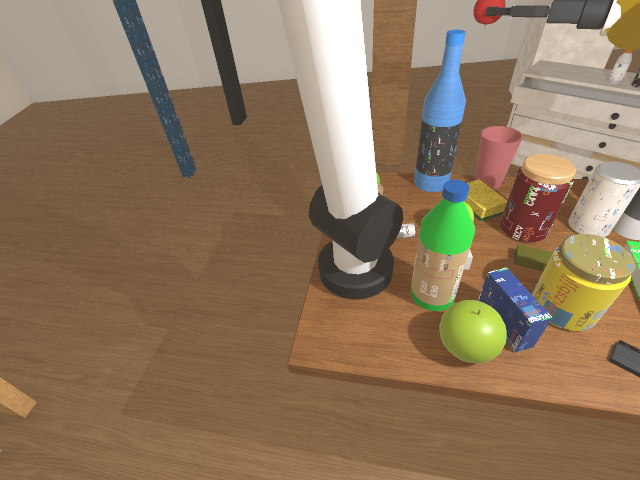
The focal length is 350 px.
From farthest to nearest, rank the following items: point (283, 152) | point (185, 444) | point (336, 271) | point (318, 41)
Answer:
point (283, 152) → point (185, 444) → point (336, 271) → point (318, 41)

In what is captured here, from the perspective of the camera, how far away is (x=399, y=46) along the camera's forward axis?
165.1 cm

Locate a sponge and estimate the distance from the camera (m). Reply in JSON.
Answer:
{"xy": [484, 201], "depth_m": 0.684}

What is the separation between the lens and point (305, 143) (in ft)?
7.773

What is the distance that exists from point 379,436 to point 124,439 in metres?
0.769

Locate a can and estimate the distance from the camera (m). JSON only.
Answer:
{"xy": [605, 198], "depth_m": 0.576}

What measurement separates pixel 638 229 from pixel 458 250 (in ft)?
1.322

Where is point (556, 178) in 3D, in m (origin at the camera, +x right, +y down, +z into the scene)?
(0.365, -0.095, 0.541)

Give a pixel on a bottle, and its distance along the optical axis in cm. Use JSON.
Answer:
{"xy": [443, 249], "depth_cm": 45.5}

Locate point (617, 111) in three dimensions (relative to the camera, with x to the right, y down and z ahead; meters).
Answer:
(1.223, -0.528, 1.441)

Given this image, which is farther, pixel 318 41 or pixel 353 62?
pixel 353 62

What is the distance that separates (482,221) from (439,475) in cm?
71.2

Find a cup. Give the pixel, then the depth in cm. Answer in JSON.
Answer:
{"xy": [496, 154], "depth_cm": 69.5}

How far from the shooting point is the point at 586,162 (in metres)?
1.674

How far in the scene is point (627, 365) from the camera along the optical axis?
0.452 m

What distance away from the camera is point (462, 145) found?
2.194m

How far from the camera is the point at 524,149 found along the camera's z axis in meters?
1.836

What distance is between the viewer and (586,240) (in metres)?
0.469

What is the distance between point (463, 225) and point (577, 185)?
1.603ft

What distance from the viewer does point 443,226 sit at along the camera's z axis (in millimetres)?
443

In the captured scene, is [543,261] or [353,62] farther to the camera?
[543,261]
